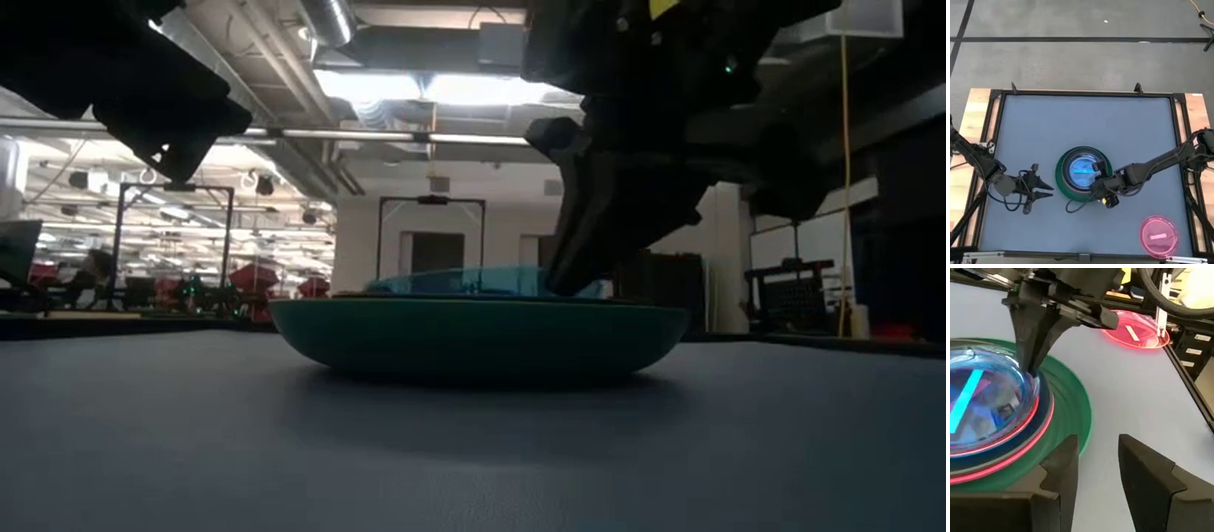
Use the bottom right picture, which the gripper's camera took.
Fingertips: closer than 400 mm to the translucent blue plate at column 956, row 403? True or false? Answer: True.
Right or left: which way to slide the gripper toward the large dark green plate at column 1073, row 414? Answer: Should be left.
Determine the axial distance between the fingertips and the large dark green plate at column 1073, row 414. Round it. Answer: 15 cm forward.
